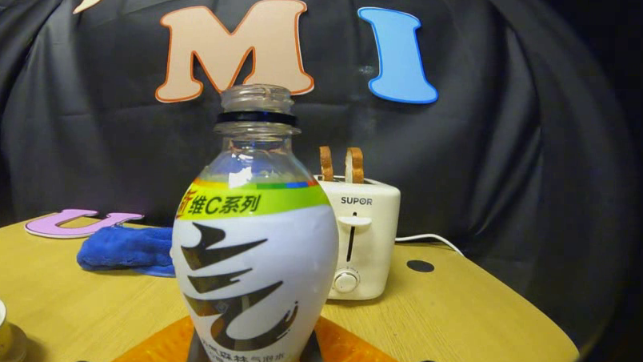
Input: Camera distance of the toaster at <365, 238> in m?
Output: 0.322 m
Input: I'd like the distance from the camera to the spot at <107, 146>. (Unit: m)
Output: 0.553 m
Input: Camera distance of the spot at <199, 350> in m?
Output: 0.077 m
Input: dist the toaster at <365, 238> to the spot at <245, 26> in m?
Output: 0.596 m
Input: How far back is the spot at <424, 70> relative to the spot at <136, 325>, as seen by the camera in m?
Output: 0.392 m
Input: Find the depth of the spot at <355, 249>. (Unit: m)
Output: 0.321 m
